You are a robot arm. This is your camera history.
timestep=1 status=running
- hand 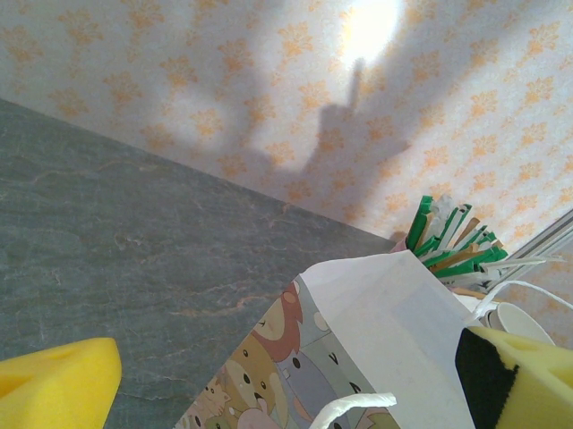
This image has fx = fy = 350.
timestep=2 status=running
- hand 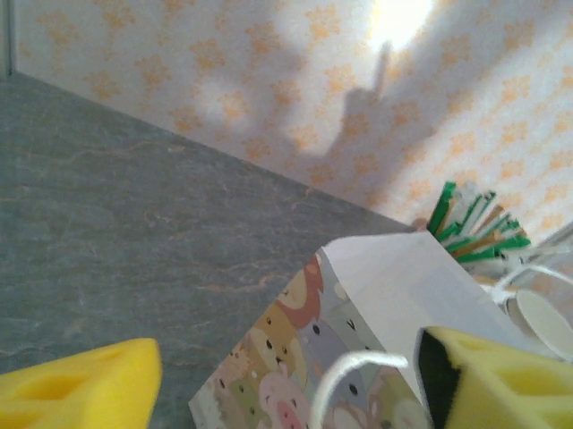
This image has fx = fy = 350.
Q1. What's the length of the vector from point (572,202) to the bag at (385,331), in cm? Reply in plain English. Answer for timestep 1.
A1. The distance separating point (572,202) and the bag at (385,331) is roughly 88.5 centimetres.

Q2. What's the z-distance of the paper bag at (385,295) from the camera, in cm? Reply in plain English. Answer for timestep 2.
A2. The distance from the camera to the paper bag at (385,295) is 19.4 centimetres.

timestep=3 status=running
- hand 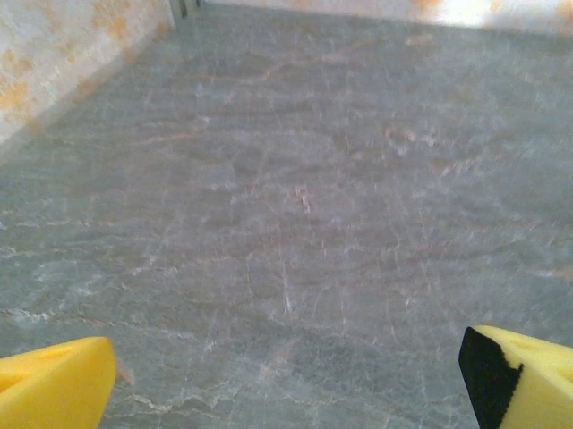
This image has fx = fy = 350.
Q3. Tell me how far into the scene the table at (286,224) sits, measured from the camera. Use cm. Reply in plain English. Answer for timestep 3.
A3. In camera coordinates, the table at (286,224) has a depth of 21.2 centimetres.

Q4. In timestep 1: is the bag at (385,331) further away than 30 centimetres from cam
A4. no

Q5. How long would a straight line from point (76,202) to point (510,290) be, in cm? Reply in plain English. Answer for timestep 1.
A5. The segment joining point (76,202) and point (510,290) has a length of 101.2 centimetres.

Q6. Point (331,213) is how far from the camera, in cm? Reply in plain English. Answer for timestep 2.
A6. Along the camera's viewing axis, point (331,213) is 71.5 centimetres out.

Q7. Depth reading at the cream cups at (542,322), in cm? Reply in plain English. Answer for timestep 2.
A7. The picture puts the cream cups at (542,322) at a depth of 40.7 centimetres.

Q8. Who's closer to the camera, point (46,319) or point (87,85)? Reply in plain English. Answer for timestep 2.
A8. In the comparison between point (46,319) and point (87,85), the closer to the camera is point (46,319).

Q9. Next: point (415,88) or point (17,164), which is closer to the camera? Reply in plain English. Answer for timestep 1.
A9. Between point (415,88) and point (17,164), the one that comes first in depth is point (17,164).

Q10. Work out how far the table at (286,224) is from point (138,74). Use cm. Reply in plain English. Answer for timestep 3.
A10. Going straight from the table at (286,224) to point (138,74) covers 23.8 centimetres.

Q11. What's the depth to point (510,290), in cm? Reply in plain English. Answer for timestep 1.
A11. The scene depth at point (510,290) is 92.1 centimetres.

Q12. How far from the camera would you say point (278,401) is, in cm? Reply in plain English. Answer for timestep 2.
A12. The depth of point (278,401) is 24.0 centimetres.

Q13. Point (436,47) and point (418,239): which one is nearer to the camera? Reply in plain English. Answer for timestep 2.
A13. Point (436,47) and point (418,239) differ in depth, and the closer of them is point (418,239).

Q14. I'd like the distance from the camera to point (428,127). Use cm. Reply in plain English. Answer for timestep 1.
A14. The range from the camera to point (428,127) is 65.4 centimetres.

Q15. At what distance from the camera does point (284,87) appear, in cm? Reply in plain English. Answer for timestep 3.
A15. Point (284,87) sits 31.3 centimetres from the camera.

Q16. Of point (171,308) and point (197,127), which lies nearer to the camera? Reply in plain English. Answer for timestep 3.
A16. Depth-wise, of point (171,308) and point (197,127), the nearer is point (171,308).

